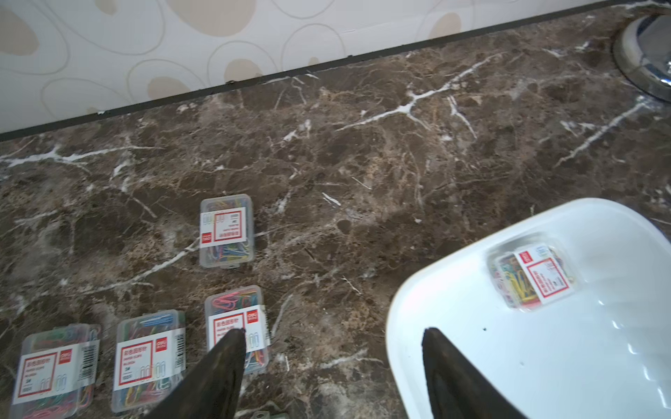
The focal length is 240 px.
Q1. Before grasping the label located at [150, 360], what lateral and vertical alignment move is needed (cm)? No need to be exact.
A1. left 16 centimeters, then down 12 centimeters

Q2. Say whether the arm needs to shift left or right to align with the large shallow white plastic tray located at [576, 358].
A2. right

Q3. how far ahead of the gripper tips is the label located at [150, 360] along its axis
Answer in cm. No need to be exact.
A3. 7 centimeters

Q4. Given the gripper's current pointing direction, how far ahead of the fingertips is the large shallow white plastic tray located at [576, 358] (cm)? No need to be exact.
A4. 8 centimeters

